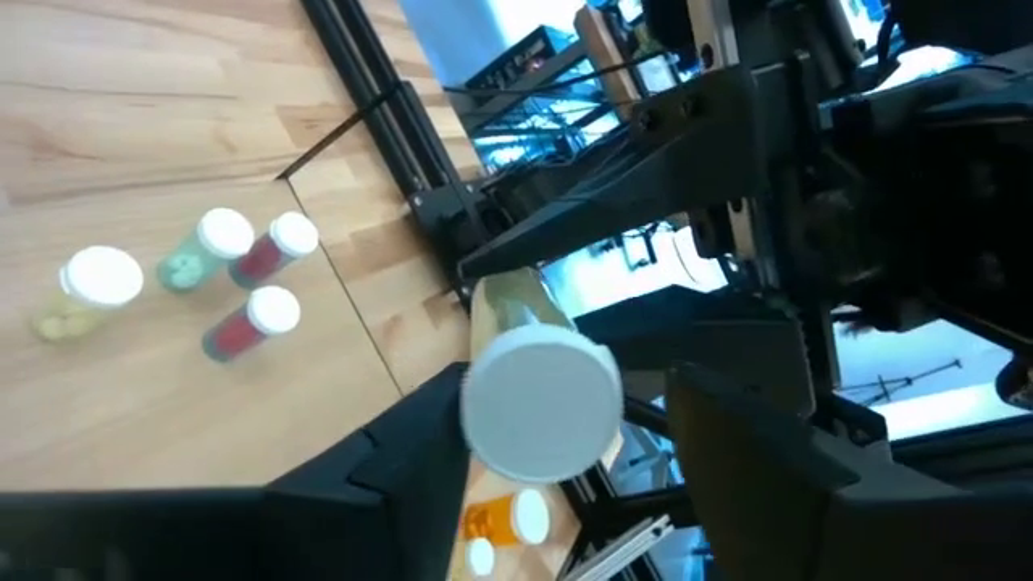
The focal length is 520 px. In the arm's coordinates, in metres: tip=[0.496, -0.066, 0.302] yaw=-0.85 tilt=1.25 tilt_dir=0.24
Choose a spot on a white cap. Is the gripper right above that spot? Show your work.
White cap: at (543, 396)
Spot straight below the gripper: (39, 561)
Gap right in the image ≈ -0.018 m, after correcting for the viewing angle (in raw pixels, the point is right of the landing spot)
Gap up in the image ≈ -0.011 m, after correcting for the viewing angle (in raw pixels, the point is above the landing spot)
Image right, in the arm's axes = (cos(yaw), sin(yaw)) = (cos(-0.85), sin(-0.85)) = (0.660, -0.751)
Image up, in the arm's axes = (-sin(yaw), cos(yaw)) = (0.751, 0.660)
Move = gap right · image right + gap up · image up = -0.018 · (0.660, -0.751) + (-0.011) · (0.751, 0.660) = (-0.020, 0.006) m
Target = tip + move = (0.496, -0.066) + (-0.020, 0.006) = (0.476, -0.060) m
Distance to move = √((-0.020)² + 0.006²) = 0.021 m
Lined up (within 0.02 m)? 0.021 ≥ 0.02, so no
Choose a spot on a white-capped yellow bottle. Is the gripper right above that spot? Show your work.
White-capped yellow bottle: at (102, 273)
Spot straight below the gripper: (39, 561)
Gap right in the image ≈ -0.054 m, after correcting for the viewing angle (in raw pixels, the point is right of the landing spot)
Gap up in the image ≈ 0.090 m
Image right, in the arm's axes = (cos(yaw), sin(yaw)) = (cos(-0.85), sin(-0.85)) = (0.660, -0.751)
Image up, in the arm's axes = (-sin(yaw), cos(yaw)) = (0.751, 0.660)
Move = gap right · image right + gap up · image up = -0.054 · (0.660, -0.751) + 0.090 · (0.751, 0.660) = (0.032, 0.100) m
Target = tip + move = (0.496, -0.066) + (0.032, 0.100) = (0.528, 0.034) m
Distance to move = √(0.032² + 0.100²) = 0.105 m
Lined up (within 0.02 m)? 0.105 ≥ 0.02, so no
